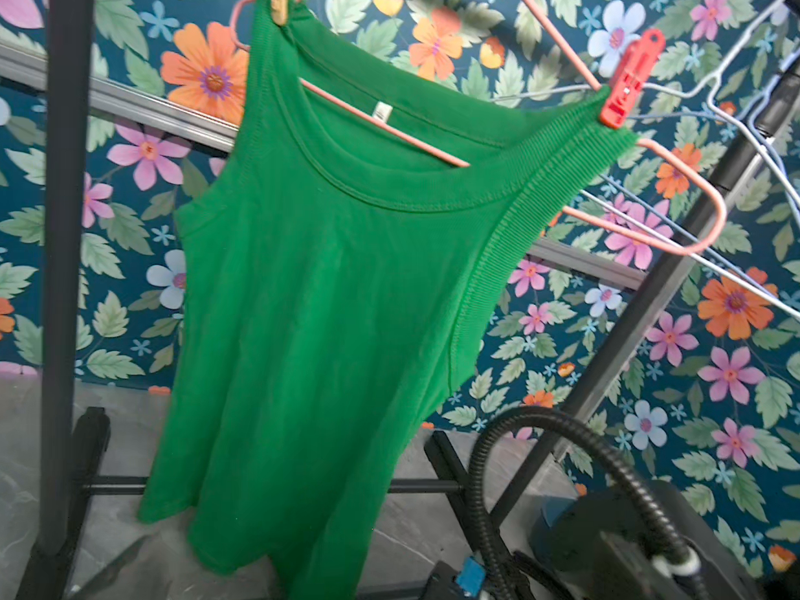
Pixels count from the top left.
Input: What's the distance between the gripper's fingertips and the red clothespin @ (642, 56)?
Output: 25.0 centimetres.
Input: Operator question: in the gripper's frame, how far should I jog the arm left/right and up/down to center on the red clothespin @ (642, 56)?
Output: Right: 13.1 centimetres and up: 9.7 centimetres.
